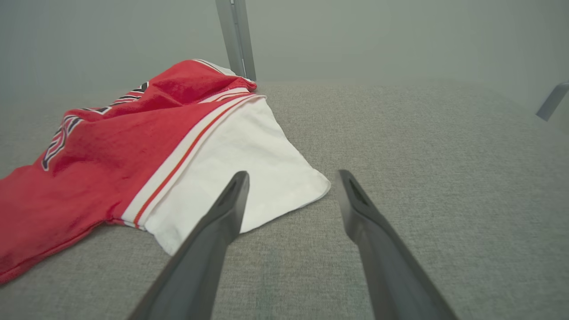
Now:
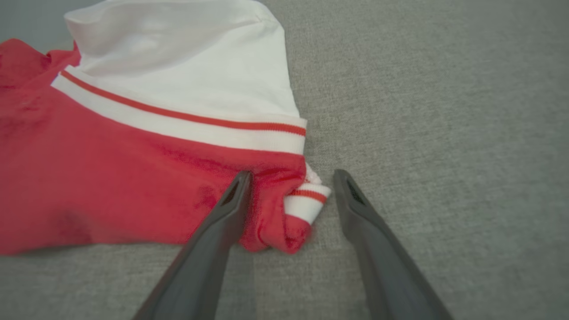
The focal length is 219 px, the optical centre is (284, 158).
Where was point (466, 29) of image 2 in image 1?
[443, 149]
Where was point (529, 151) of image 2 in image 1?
[481, 237]
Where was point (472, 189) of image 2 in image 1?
[446, 256]
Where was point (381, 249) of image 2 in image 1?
on the gripper
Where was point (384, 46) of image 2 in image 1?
[391, 152]
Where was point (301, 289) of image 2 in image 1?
[342, 308]
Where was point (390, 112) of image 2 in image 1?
[395, 199]
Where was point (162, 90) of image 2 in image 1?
[239, 157]
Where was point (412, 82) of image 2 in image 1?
[409, 181]
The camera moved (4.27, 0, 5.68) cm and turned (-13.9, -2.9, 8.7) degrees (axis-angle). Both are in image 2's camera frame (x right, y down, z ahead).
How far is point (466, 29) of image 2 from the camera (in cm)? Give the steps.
Same point in image 1: (443, 149)
Lens distortion: too large to triangulate
Depth by eye: about 13.4 cm
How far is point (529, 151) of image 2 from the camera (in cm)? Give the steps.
Same point in image 1: (481, 237)
Lens distortion: too large to triangulate
Depth by eye: about 8.8 cm
